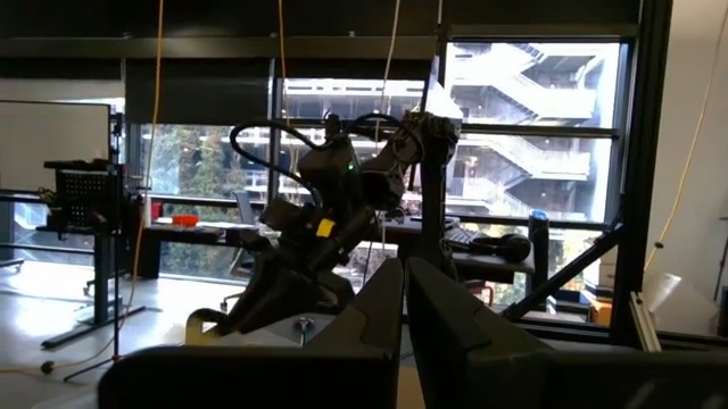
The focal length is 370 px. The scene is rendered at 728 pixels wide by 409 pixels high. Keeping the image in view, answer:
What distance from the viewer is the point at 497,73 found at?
3127 mm

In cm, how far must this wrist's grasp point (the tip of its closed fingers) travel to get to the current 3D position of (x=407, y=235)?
122.3

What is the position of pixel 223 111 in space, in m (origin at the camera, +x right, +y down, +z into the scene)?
(-1.294, -0.870, 3.304)

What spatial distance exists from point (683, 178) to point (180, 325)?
3934 mm

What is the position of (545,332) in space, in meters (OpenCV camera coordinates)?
(0.349, 0.243, 0.717)

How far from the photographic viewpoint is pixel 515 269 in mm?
1103

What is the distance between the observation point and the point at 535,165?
3.168 m

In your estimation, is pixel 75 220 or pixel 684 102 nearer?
pixel 75 220

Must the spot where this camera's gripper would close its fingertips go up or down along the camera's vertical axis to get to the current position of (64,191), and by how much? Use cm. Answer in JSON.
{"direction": "up", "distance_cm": 11.8}

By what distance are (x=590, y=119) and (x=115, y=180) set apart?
3.508 metres

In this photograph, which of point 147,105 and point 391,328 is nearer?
point 391,328

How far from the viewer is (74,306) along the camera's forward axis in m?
2.956

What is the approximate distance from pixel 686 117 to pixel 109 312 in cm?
458.7

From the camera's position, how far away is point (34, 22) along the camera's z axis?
3376mm

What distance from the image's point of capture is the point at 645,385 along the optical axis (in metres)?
0.035

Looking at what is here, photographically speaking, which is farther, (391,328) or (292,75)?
(292,75)

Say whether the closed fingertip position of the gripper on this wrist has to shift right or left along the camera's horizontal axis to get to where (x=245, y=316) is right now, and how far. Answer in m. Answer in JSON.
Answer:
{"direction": "left", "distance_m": 0.140}

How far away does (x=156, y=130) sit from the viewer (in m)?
3.443

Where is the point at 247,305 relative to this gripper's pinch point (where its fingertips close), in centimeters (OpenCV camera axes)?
(-13.9, 8.5, 28.5)

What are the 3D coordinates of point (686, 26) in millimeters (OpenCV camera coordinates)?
(2361, -1347, 2702)

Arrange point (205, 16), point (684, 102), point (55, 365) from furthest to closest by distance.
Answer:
1. point (205, 16)
2. point (684, 102)
3. point (55, 365)

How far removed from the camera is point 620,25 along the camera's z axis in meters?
2.905

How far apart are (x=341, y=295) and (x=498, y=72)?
3.229m

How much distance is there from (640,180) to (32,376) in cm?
280.9

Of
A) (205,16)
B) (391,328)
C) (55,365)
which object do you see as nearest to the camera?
(391,328)

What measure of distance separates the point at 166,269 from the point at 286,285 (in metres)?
3.673

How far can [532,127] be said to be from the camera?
3.132m
